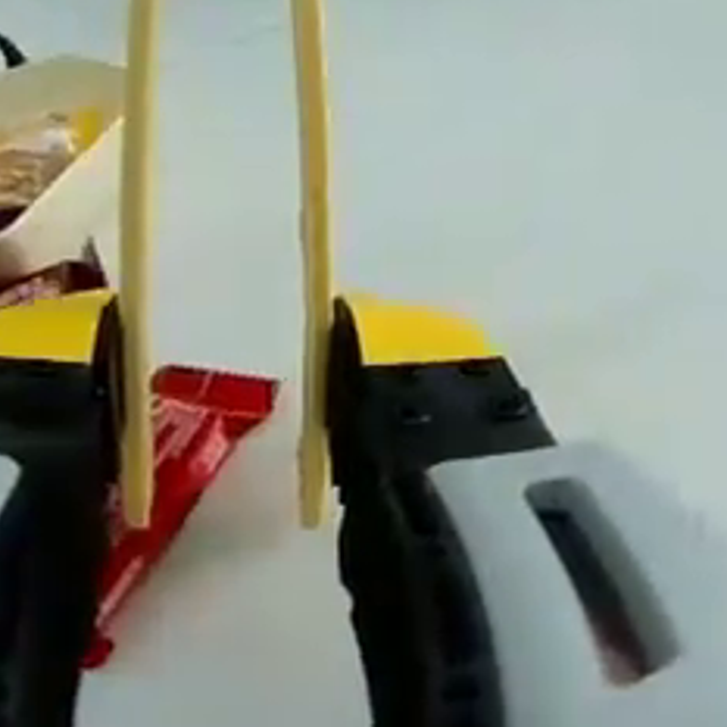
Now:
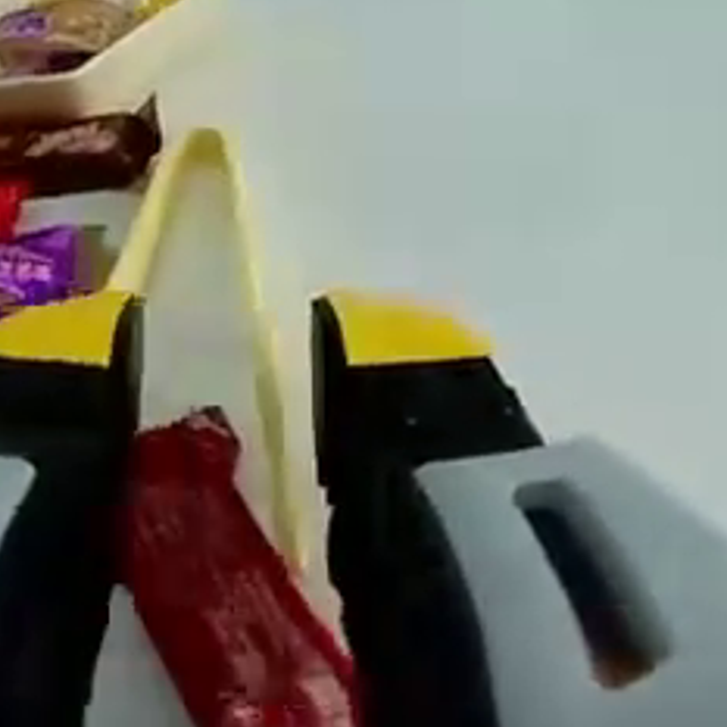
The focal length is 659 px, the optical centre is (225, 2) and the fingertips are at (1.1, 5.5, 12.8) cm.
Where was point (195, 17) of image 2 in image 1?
[119, 152]
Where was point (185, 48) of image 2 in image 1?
[114, 186]
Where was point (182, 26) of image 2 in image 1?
[108, 164]
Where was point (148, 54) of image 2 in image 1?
[79, 198]
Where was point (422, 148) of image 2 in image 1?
[375, 233]
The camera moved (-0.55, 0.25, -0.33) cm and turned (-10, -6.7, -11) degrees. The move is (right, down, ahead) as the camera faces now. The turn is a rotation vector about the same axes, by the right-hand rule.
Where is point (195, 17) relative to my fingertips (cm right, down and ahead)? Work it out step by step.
Same point in image 1: (119, 152)
Lens distortion: too large to triangulate
Depth by eye ≈ 26.8 cm
Right of the camera = (x − centre x) × depth ÷ focal length = (195 − 225) × 26.8 ÷ 659 = -1.2 cm
Down from the camera = (y − centre y) × depth ÷ focal length = (17 − 2) × 26.8 ÷ 659 = 0.6 cm
Offset = (right, down, depth) − fingertips = (-1.2, 0.6, 26.8) − (1.1, 5.5, 12.8) = (-2.3, -4.9, 14.0) cm
Would the fingertips close on that exact spot? no
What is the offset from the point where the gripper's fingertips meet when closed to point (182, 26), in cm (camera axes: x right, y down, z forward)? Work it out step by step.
Same point in image 1: (108, 164)
Lens distortion: too large to triangulate
Depth by eye ≈ 25.9 cm
Right of the camera = (x − centre x) × depth ÷ focal length = (182 − 225) × 25.9 ÷ 659 = -1.7 cm
Down from the camera = (y − centre y) × depth ÷ focal length = (26 − 2) × 25.9 ÷ 659 = 0.9 cm
Offset = (right, down, depth) − fingertips = (-1.7, 0.9, 25.9) − (1.1, 5.5, 12.8) = (-2.8, -4.6, 13.1) cm
Would the fingertips close on that exact spot? no
